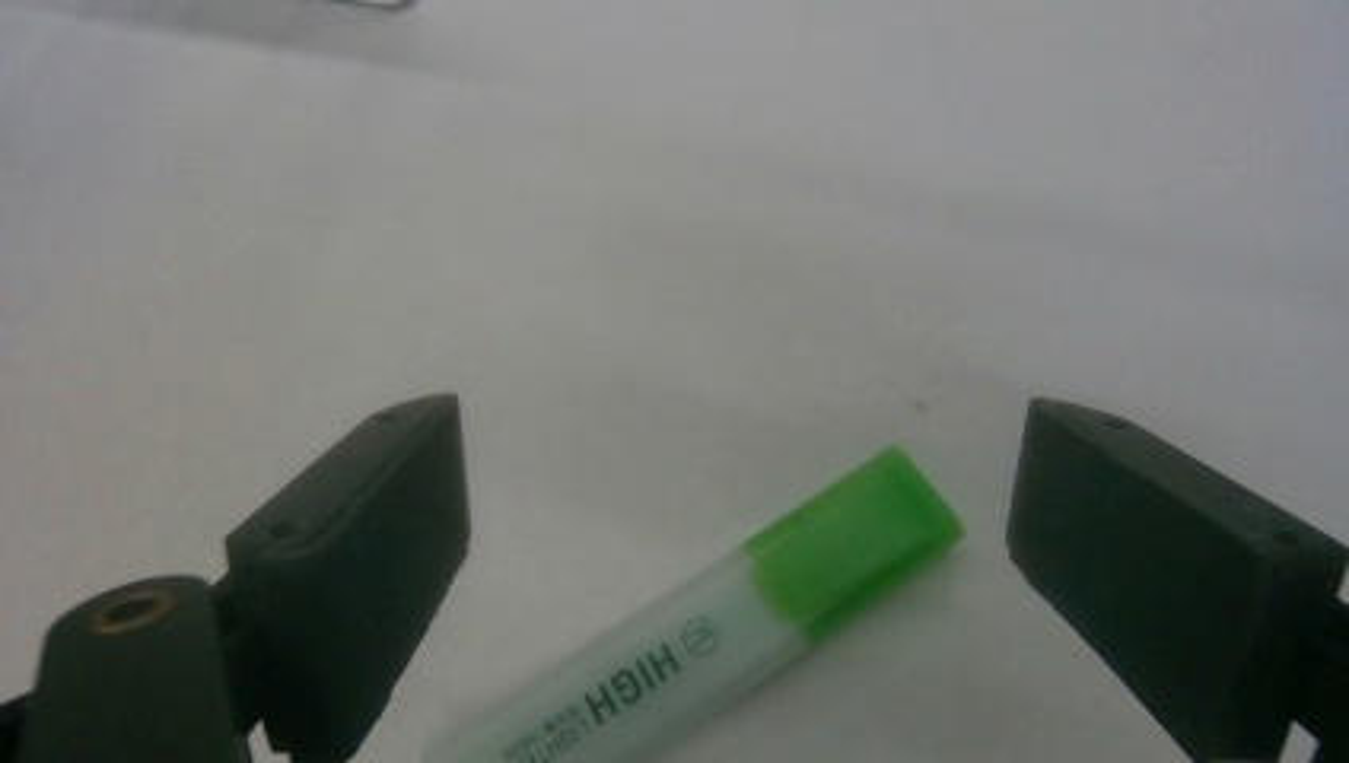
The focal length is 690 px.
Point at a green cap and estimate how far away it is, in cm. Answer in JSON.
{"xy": [873, 529], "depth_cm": 13.9}
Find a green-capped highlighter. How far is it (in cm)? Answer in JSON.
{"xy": [717, 634], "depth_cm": 13.4}
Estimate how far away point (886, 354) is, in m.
0.169
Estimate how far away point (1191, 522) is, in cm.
6.7
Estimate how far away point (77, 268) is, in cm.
20.6
